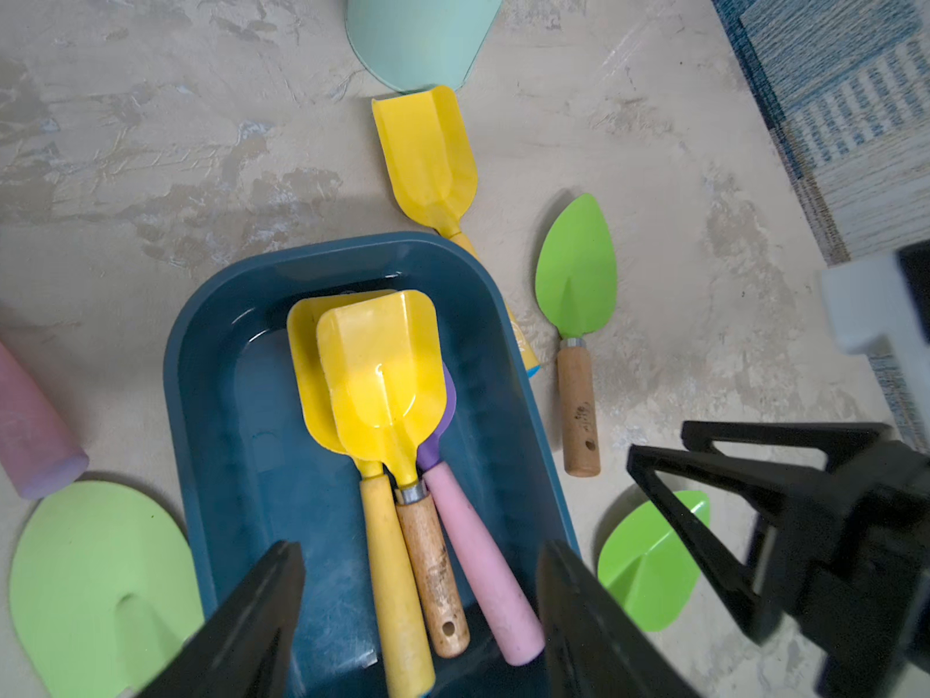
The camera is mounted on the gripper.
Work out how far the box near (244, 447) is from the pink handle near (480, 567).
(A) 0.143 meters (B) 0.070 meters
(A)
How wide is the pink handle near (480, 567) from the gripper's point of view in m?
0.023 meters.
